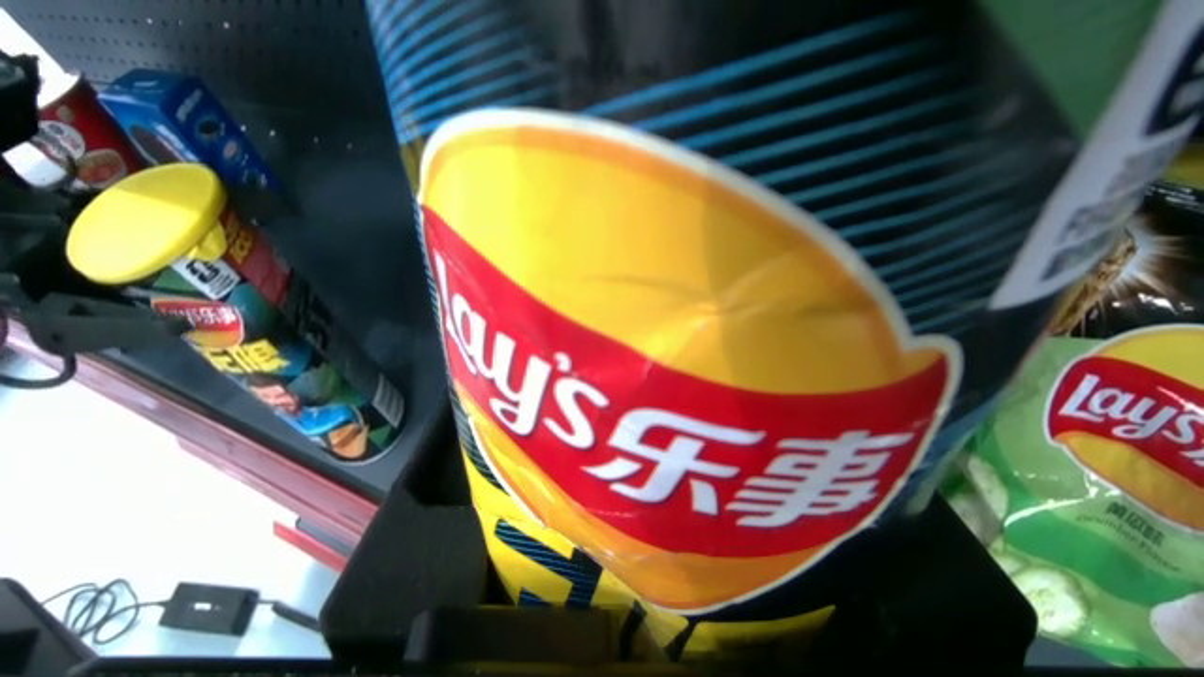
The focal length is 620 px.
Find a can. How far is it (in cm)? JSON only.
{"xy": [160, 241], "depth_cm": 26.5}
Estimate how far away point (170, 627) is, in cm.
129.6
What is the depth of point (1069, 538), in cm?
24.3
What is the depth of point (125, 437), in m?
1.527
